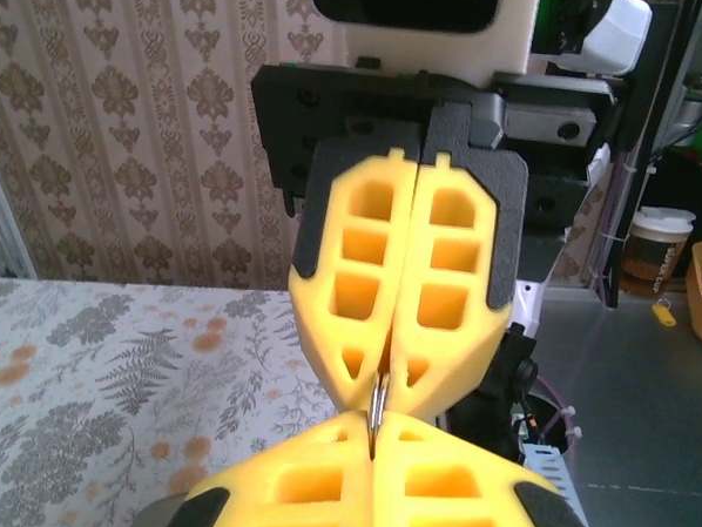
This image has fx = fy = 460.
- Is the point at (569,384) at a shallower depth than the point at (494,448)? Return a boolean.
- False
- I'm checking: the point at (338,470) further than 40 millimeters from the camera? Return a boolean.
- True
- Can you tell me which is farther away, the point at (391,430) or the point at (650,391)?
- The point at (650,391)
